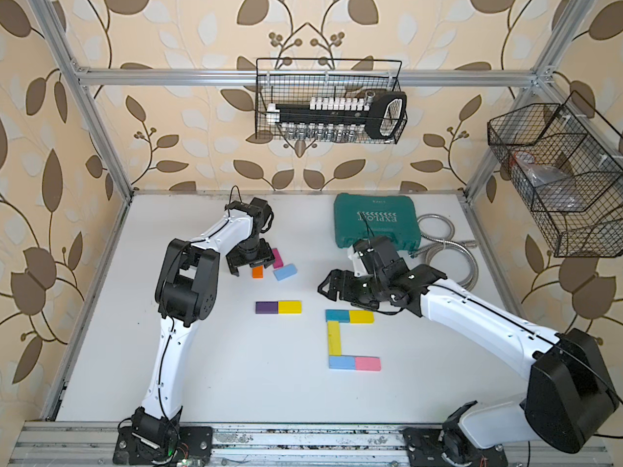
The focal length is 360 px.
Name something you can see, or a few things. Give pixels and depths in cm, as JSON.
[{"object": "teal block", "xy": [330, 316], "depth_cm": 94.2}, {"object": "long yellow block", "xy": [334, 327], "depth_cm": 91.9}, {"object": "large yellow block", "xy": [291, 306], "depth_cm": 95.0}, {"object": "pink block", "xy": [363, 363], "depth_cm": 85.2}, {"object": "black white tool in basket", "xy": [382, 114], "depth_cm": 85.4}, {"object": "aluminium frame rail front", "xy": [42, 446], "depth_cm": 76.6}]
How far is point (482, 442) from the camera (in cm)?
60.6
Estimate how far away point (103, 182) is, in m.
1.15
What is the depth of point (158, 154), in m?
1.15
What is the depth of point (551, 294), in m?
0.90
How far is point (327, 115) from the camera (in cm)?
84.5
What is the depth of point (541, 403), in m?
0.44
